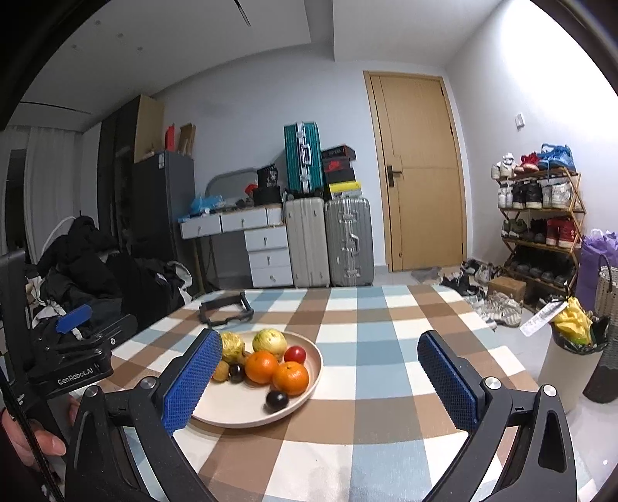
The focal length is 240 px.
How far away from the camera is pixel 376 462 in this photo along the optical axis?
0.146 metres

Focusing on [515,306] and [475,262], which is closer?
[515,306]

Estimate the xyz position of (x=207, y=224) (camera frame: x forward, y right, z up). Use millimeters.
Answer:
(1806, -945, 360)

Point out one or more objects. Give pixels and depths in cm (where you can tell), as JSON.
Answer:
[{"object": "dark plum", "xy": [276, 400], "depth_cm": 21.4}, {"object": "bin", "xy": [572, 359]}, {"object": "beige plate", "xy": [247, 415], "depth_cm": 21.0}]

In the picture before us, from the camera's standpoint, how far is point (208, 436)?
17.7 cm

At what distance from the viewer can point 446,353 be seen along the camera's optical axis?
0.268 feet

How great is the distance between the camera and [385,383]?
253 millimetres

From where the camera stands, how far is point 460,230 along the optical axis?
2.239 meters

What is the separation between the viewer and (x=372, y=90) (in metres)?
1.928

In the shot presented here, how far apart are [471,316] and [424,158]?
7.330ft

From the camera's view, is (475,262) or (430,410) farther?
(475,262)

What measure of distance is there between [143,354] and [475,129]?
9.192ft

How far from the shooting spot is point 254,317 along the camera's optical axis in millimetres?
484

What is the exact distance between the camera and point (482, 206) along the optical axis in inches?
75.75

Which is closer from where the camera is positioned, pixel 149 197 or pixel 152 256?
pixel 149 197

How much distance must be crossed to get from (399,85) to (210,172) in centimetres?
225.7

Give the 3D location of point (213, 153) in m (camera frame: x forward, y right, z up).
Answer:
(2.139, -1.154, 1.216)

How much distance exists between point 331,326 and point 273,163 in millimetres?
2129
